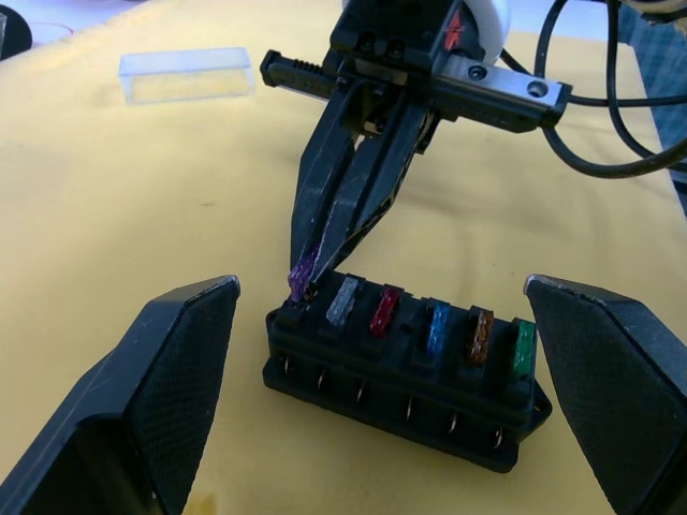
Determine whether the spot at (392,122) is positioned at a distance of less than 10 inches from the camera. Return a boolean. true
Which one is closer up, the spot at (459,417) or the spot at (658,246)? the spot at (459,417)
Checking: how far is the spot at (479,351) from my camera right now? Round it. approximately 5 inches
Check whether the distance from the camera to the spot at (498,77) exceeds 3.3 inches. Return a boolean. true
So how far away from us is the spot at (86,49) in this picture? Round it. approximately 15 inches
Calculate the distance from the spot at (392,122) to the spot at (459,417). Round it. approximately 4 inches
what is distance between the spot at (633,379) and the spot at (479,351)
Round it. approximately 3 inches
